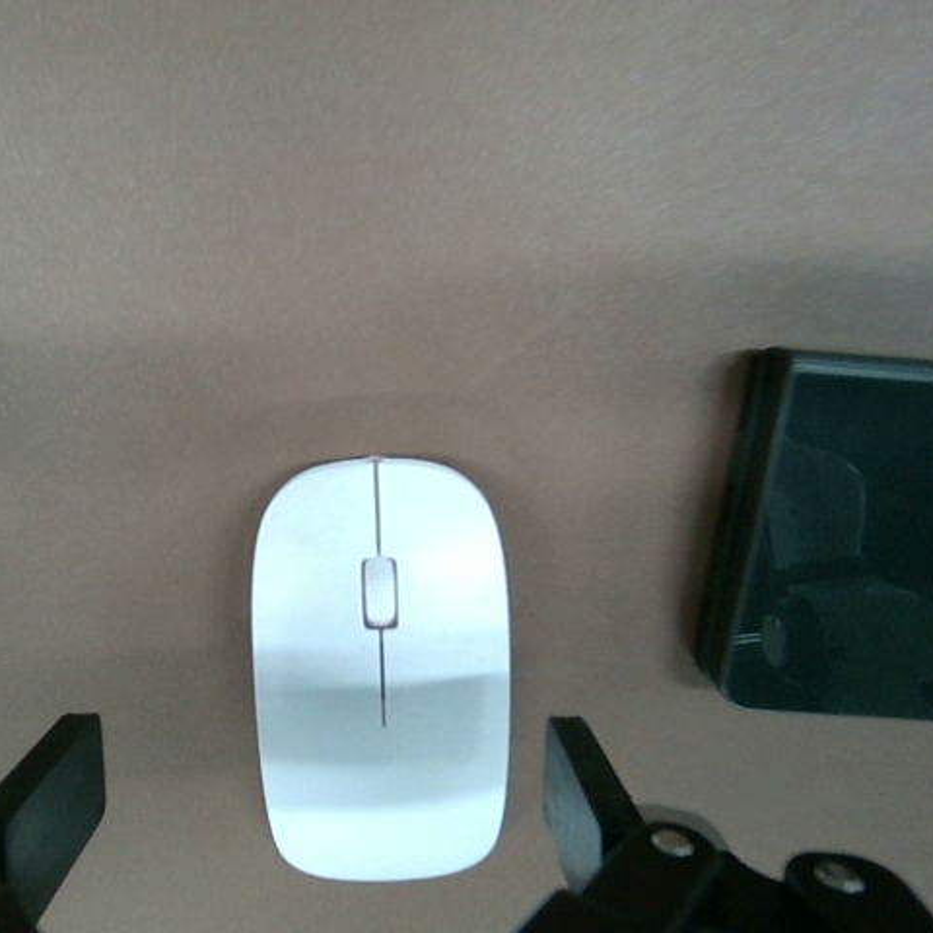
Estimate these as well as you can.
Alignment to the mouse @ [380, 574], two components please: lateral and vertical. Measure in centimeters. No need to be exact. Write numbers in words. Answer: Right: one centimetre and up: four centimetres
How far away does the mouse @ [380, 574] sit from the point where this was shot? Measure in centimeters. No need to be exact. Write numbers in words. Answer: Sixteen centimetres
